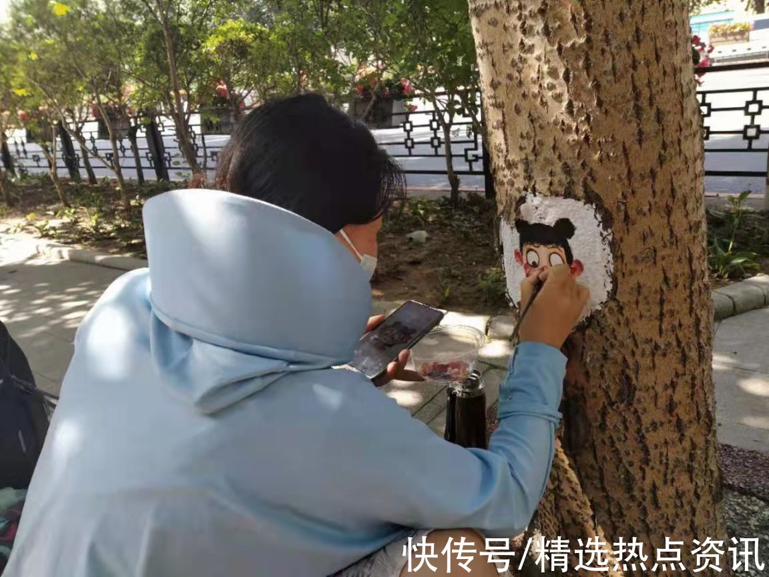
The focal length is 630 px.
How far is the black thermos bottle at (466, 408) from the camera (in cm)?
172.0
